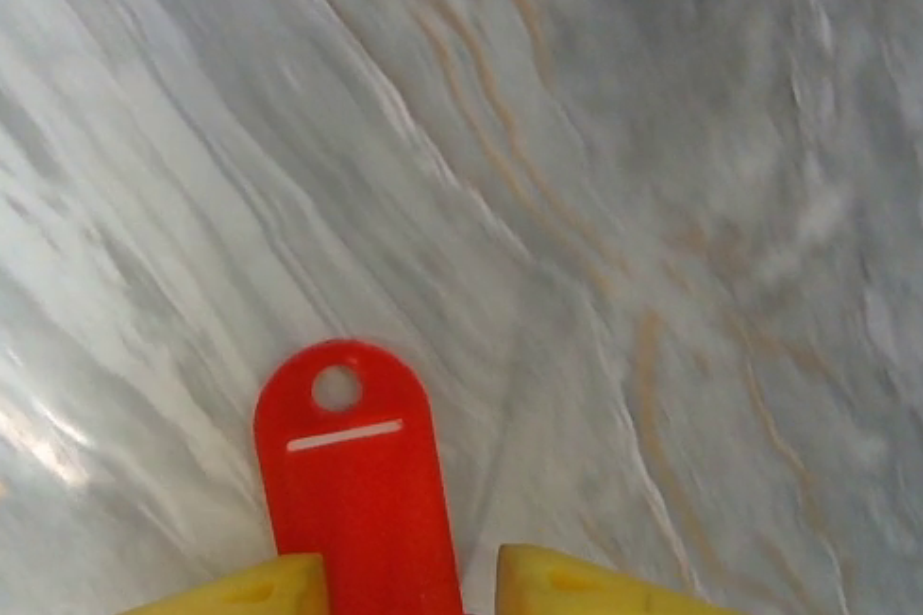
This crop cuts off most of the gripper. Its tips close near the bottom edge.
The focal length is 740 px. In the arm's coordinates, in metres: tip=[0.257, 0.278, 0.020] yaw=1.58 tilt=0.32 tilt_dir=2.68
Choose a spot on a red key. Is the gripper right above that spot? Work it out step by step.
Red key: pixel (355, 532)
Spot straight below the gripper: (411, 579)
Gap right in the image ≈ -0.007 m
Gap up in the image ≈ 0.007 m
Image right, in the arm's axes = (cos(yaw), sin(yaw)) = (cos(1.58), sin(1.58)) = (-0.009, 1.000)
Image up, in the arm's axes = (-sin(yaw), cos(yaw)) = (-1.000, -0.009)
Move = gap right × image right + gap up × image up = -0.007 × (-0.009, 1.000) + 0.007 × (-1.000, -0.009) = (-0.007, -0.007) m
Goal = tip + move = (0.257, 0.278) + (-0.007, -0.007) = (0.250, 0.271) m
Length of the move = √((-0.007)² + (-0.007)²) = 0.010 m
Lined up (within 0.02 m)? 0.010 < 0.02, so yes
